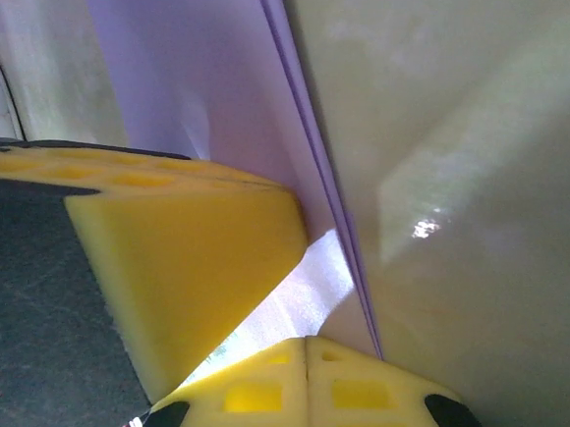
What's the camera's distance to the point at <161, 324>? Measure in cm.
Approximately 6.0 cm
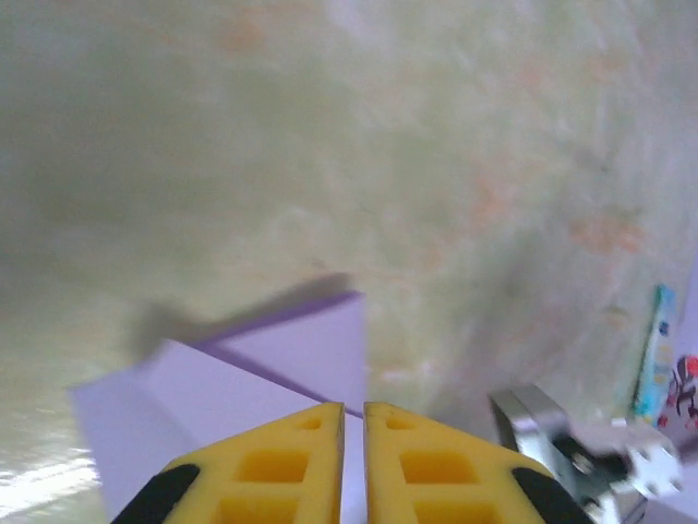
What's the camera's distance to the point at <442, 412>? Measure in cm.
Approximately 23.2 cm
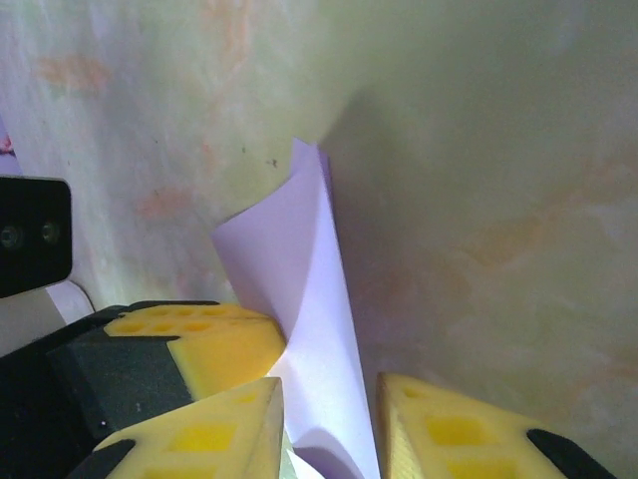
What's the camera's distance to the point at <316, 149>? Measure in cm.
Approximately 10.7 cm
